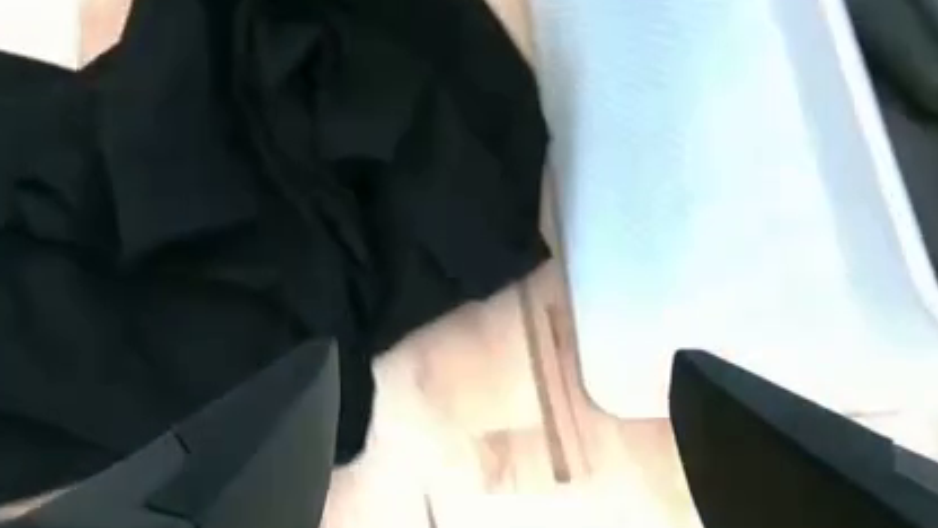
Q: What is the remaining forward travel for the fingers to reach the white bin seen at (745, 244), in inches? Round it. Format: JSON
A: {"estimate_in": 6}
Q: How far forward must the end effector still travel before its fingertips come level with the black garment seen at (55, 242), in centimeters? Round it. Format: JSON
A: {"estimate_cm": 17}
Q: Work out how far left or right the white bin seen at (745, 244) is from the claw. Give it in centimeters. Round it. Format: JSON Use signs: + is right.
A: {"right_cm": 10}
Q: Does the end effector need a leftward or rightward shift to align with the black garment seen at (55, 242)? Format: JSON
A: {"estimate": "left"}
